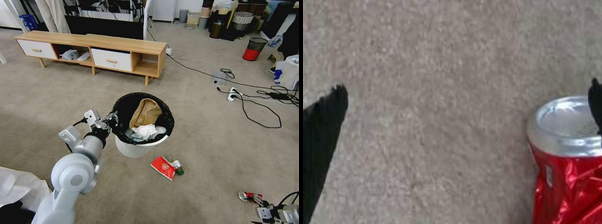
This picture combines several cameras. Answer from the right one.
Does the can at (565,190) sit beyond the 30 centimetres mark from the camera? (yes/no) no
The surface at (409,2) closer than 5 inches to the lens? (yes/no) no
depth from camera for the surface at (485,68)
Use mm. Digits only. 186
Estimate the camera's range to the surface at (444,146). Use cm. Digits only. 18.4
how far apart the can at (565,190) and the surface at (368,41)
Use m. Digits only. 0.124
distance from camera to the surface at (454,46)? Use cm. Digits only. 17.9
